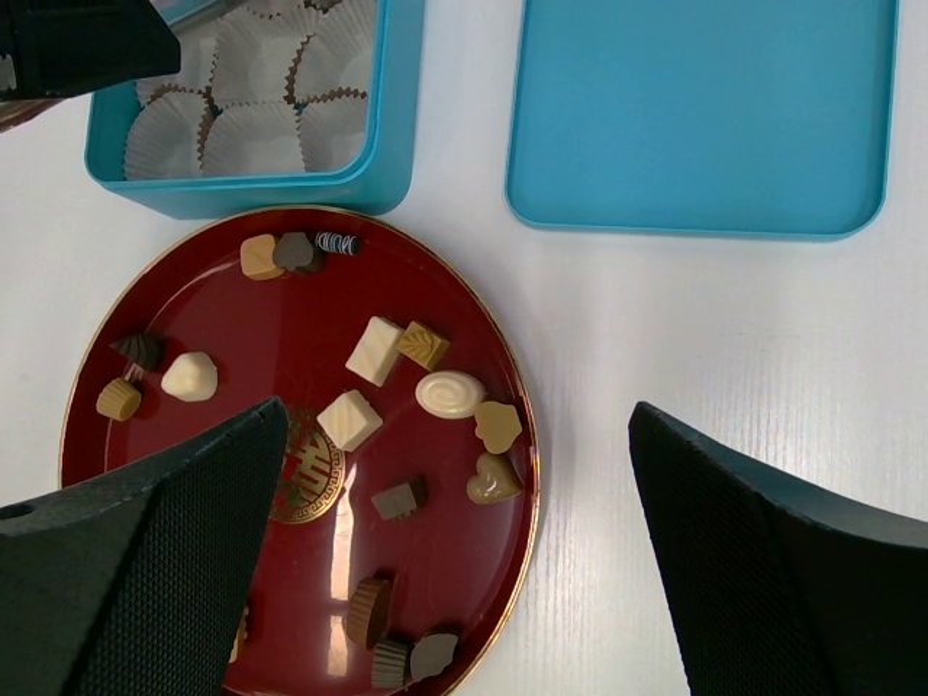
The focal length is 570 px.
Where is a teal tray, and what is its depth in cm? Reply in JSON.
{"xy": [693, 116], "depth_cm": 30.4}
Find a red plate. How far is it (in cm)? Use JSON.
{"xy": [279, 337], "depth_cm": 35.0}
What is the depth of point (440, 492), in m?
0.314
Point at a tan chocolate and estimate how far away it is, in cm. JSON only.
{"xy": [421, 344], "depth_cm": 31.1}
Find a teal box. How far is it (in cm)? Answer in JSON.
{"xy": [371, 184], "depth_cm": 30.9}
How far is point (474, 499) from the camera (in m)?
0.301
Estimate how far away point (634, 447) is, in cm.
14.7
